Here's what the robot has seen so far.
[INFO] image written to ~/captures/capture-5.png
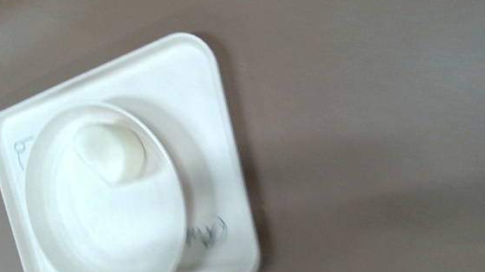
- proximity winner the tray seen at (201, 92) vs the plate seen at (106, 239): The tray.
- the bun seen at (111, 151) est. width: 0.06 m.
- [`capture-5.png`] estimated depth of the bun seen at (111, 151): 0.31 m.
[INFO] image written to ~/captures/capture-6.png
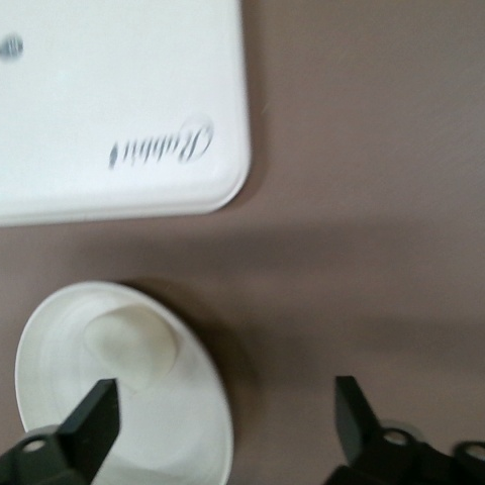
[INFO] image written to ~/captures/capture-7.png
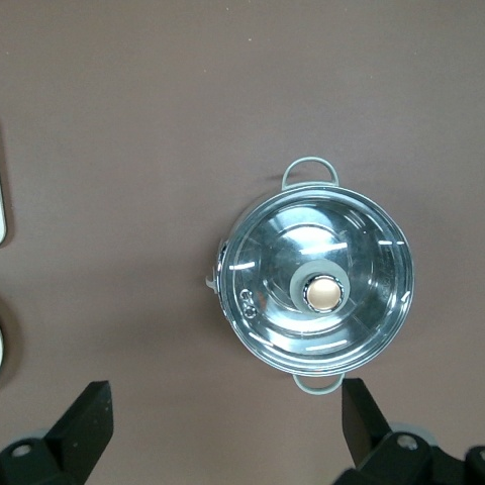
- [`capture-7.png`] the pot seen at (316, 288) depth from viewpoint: 0.44 m.
